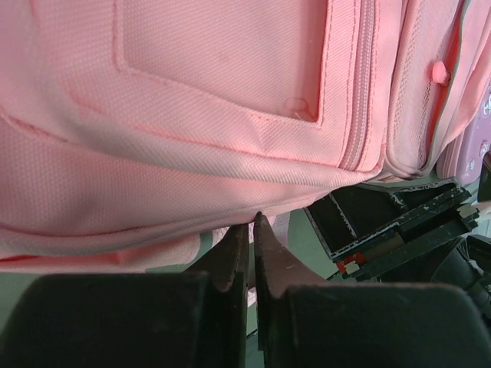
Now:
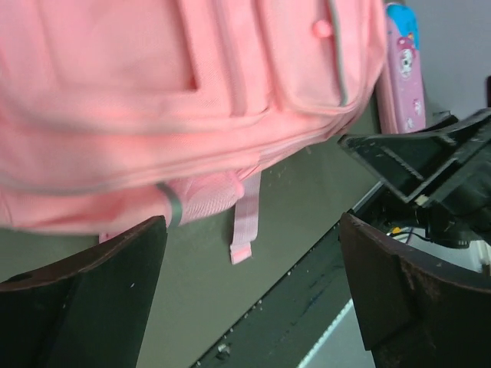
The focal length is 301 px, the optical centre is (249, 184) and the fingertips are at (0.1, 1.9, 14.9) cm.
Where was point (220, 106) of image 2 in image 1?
[333, 150]
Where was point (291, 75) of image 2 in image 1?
[400, 123]
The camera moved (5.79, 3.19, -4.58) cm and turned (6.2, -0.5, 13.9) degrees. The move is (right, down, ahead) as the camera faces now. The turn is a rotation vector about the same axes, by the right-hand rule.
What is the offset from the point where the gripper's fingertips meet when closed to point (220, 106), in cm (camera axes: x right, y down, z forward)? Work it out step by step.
Same point in image 1: (333, 150)
Lens distortion: small
Without the rotation = (333, 150) rotated by (-6.2, 0.5, -13.9) degrees = (328, 163)
Disparity in x = 328 - 220 = 108 px
Pixels from centre = 328 - 249 = 79 px
Depth = (focal length * move right - pixels from centre * move ahead) / disparity = (301 * 5.79 - 79 * (-4.58)) / 108 = (1742.79 - (-361.82)) / 108 = 2104.61 / 108 = 19.5 cm
Right of the camera = (x - centre x) * depth / focal length = (220 - 249) * 19.5 / 301 = -1.9 cm
Down from the camera = (y - centre y) * depth / focal length = (106 - 184) * 19.5 / 301 = -5.1 cm
Offset = (right, down, depth) - fingertips = (-1.9, -5.1, 19.5) - (0.1, 1.9, 14.9) = (-2.0, -7.0, 4.6) cm
Between the fingers? no
